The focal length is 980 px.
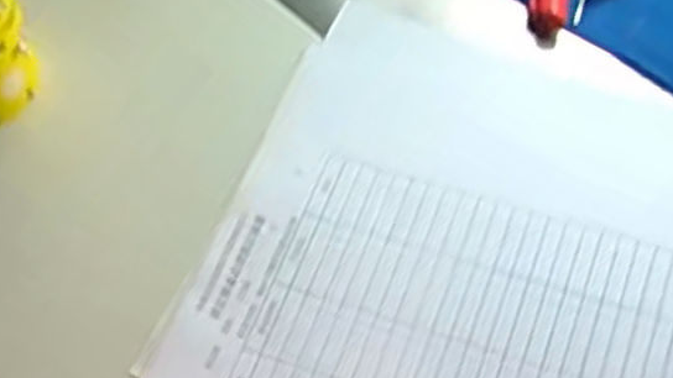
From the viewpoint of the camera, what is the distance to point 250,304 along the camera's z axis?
1.345 feet

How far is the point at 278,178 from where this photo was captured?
44.3cm

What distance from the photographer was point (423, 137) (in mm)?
473

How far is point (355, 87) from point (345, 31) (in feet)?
0.09

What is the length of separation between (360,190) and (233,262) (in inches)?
2.53

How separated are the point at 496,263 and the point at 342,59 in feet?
0.43

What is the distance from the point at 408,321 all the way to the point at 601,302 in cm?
8.0

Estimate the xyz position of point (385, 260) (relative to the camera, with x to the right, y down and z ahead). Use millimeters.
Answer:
(21, 31, 418)

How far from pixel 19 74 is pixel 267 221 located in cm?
13.3

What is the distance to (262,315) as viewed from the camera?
407 mm

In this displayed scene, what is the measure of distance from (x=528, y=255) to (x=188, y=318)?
0.473 ft

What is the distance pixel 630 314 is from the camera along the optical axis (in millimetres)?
393

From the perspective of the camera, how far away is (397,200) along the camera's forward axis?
1.419 feet

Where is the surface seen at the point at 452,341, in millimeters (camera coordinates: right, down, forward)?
(47, 63, 396)

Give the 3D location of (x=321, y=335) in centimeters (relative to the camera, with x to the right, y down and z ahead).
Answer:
(-0.6, 6.1, 40.2)

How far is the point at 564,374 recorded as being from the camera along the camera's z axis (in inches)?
15.13

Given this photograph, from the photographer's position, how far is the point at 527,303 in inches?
15.71

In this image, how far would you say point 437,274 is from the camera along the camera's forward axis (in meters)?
0.41
